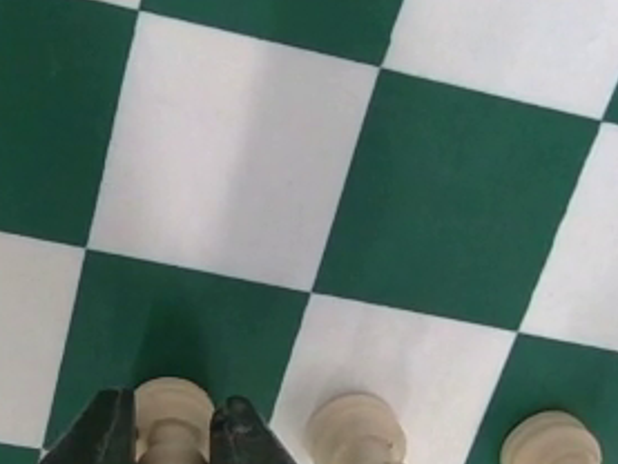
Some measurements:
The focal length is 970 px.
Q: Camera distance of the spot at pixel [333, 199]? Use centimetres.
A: Around 15.4cm.
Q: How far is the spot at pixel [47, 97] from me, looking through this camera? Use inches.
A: It's 5.5in away.
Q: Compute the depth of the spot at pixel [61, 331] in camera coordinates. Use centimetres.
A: The depth is 15.2cm.
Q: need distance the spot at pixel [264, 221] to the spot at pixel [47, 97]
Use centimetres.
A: Roughly 3.8cm in a straight line.
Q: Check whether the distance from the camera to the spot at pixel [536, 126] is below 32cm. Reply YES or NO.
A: YES
